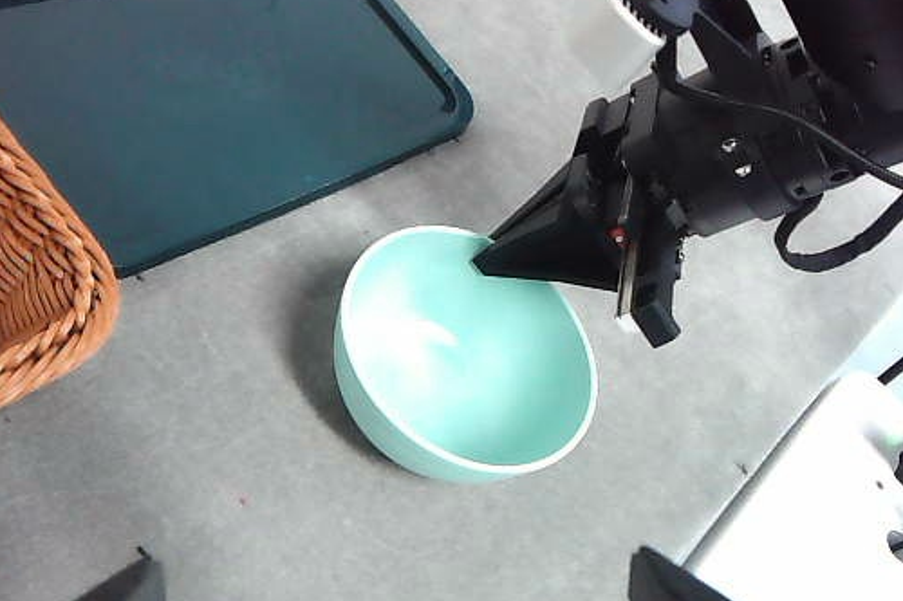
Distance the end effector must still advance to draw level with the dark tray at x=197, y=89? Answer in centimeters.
33.6cm.
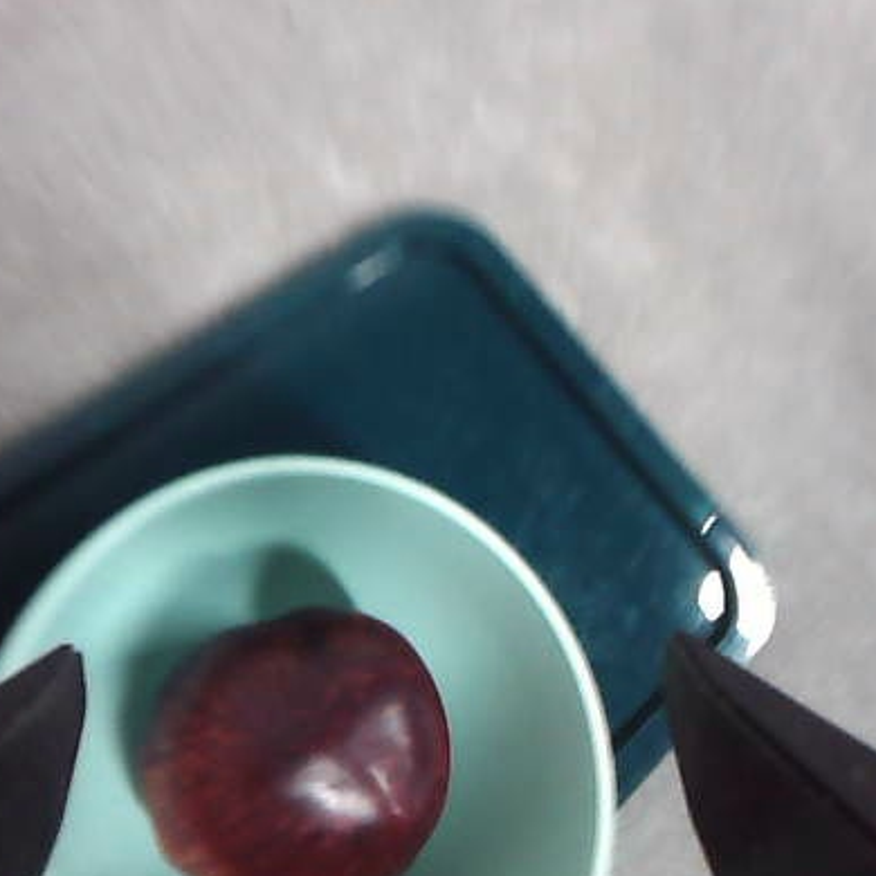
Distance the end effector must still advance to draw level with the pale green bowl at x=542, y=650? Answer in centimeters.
8.5cm.
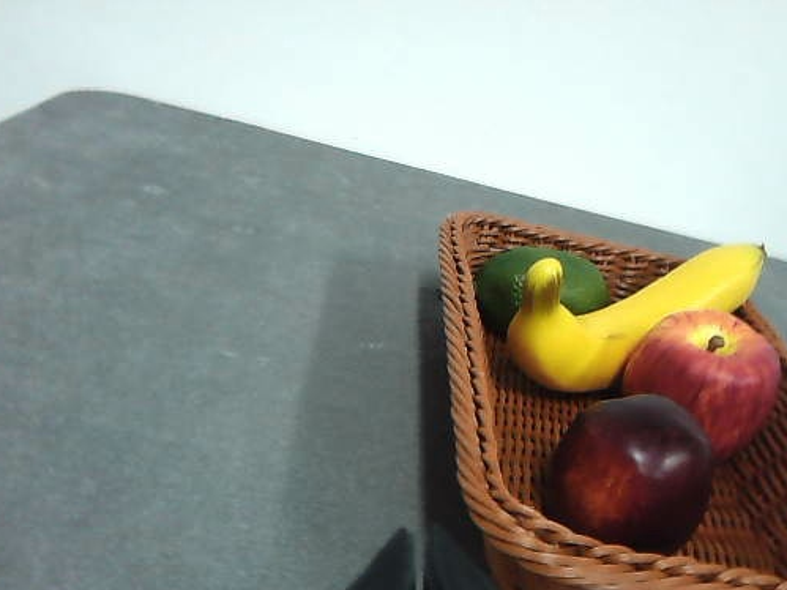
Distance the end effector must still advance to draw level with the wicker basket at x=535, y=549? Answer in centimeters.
7.9cm.
